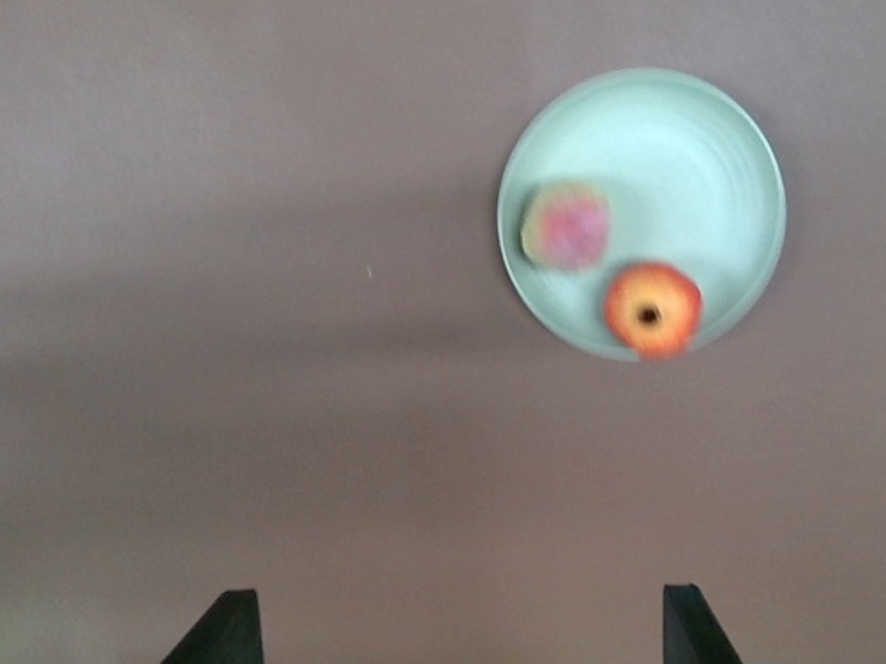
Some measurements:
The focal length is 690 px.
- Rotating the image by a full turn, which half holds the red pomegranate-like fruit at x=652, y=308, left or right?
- Right.
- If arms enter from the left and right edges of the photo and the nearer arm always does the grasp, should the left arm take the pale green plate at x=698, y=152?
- No.
